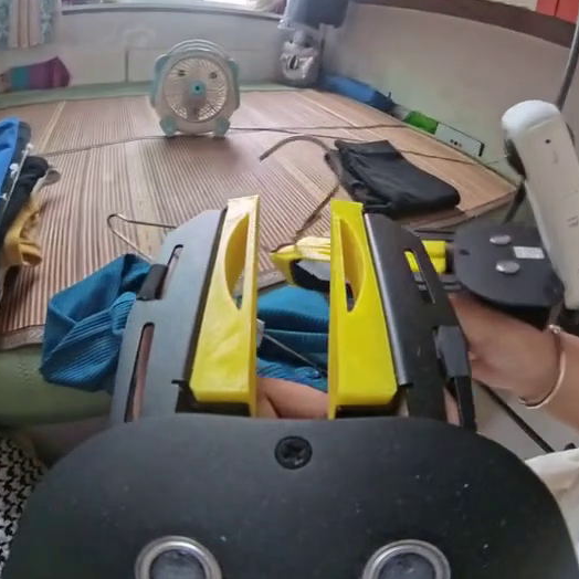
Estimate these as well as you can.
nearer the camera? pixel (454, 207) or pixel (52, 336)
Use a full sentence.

Of pixel (454, 207) and pixel (52, 336), the lower depth value goes to pixel (52, 336).

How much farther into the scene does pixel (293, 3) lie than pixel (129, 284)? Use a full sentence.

Measured from the camera, pixel (293, 3) sits behind pixel (129, 284) by 86 centimeters.

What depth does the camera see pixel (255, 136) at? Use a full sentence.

The distance from the camera to pixel (255, 136) is 103 centimeters.

